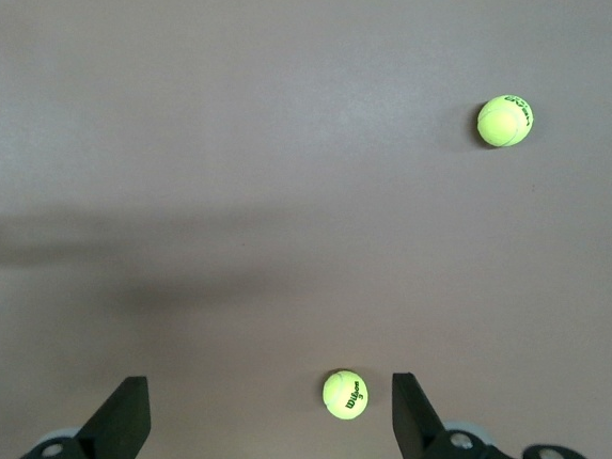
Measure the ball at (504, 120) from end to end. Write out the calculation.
Physical size ≈ 6.5 cm
Edges: (487, 103), (523, 138)
Apparent size = √((523 - 487)² + (138 - 103)²) = 50 px
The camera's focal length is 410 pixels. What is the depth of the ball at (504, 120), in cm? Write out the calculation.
Distance = focal length · physical size / apparent size = 410 · 6.5 / 50 = 53.3 cm
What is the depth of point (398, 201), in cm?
60.6
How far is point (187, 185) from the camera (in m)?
0.607
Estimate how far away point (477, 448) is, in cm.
10.1
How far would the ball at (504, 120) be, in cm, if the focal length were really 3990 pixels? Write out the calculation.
Distance = focal length · physical size / apparent size = 3990 · 6.5 / 50 = 518.7 cm
